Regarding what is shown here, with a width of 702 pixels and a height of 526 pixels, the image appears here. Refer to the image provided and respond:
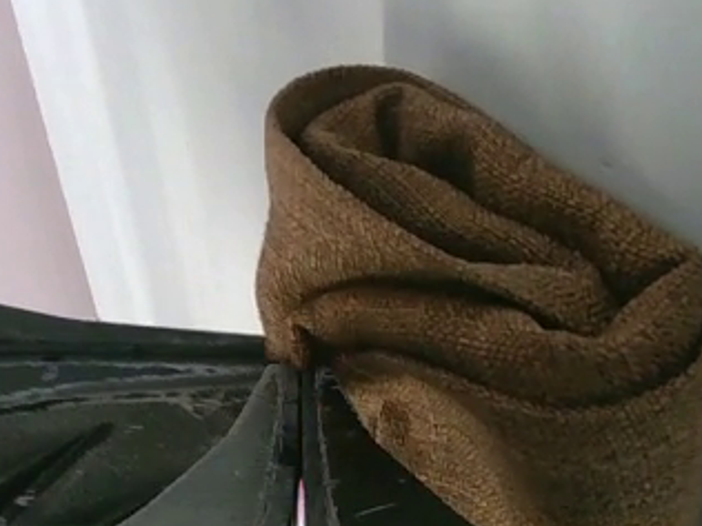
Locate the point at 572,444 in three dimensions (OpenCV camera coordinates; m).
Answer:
(0.030, 0.025, 0.117)

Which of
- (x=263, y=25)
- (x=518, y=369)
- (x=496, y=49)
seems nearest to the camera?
(x=518, y=369)

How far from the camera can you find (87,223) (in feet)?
1.96

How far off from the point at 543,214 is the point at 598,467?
0.122 ft

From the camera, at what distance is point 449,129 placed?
0.463ft

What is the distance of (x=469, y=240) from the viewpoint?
12.9 cm

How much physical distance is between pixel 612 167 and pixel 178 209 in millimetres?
255

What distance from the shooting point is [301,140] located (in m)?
0.14

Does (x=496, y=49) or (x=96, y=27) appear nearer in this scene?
(x=496, y=49)

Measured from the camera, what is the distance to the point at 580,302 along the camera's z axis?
120 mm

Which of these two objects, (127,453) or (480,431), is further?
(127,453)

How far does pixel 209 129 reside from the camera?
0.959 feet

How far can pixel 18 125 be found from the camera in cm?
62.9

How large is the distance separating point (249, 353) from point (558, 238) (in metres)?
0.06

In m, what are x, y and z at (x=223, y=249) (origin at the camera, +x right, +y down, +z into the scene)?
(-0.048, -0.005, 0.320)

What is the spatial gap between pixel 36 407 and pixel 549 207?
92 millimetres

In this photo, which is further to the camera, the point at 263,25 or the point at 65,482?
the point at 263,25

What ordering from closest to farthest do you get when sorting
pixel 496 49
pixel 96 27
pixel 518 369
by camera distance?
pixel 518 369 < pixel 496 49 < pixel 96 27

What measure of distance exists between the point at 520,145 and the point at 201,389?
0.07m

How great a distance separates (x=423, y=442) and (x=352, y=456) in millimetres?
36

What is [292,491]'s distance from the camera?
0.295 feet

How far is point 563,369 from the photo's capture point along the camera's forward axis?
116mm

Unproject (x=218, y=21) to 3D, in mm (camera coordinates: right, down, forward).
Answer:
(-40, -72, 255)
